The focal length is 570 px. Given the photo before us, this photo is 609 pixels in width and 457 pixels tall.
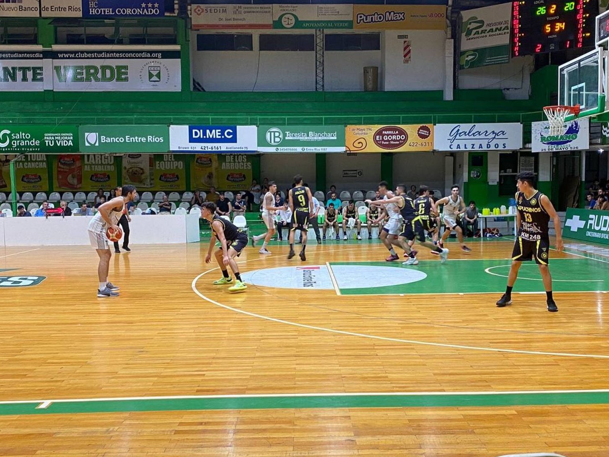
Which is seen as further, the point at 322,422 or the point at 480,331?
the point at 480,331

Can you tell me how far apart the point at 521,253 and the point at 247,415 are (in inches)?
191

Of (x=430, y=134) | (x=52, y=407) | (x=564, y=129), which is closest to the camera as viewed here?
(x=52, y=407)

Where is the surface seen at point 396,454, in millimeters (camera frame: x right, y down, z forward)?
(562, 1384, 3471)

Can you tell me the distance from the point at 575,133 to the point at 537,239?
14.5 metres

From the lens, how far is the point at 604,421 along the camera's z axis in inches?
154

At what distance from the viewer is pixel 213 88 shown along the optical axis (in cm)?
2610

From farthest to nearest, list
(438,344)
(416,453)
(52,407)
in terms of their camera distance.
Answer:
(438,344) → (52,407) → (416,453)

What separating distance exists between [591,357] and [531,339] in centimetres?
74

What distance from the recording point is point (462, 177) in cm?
2383

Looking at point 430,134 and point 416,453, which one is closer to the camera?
point 416,453

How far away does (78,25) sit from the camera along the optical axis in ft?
82.6

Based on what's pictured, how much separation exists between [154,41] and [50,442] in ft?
79.6

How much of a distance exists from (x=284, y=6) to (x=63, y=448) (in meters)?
23.6

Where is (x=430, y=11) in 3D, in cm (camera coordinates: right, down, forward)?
(548, -940, 2447)

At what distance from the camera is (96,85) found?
24.9 m

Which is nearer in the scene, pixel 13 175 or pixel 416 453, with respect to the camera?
pixel 416 453

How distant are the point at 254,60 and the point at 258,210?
24.1ft

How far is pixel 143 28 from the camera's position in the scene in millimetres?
25351

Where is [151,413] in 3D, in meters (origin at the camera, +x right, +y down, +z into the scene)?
(-1.13, 1.36, 4.18)

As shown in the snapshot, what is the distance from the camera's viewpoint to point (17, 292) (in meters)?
9.55

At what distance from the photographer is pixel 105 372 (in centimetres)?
517

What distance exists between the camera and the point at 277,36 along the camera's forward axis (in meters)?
26.0
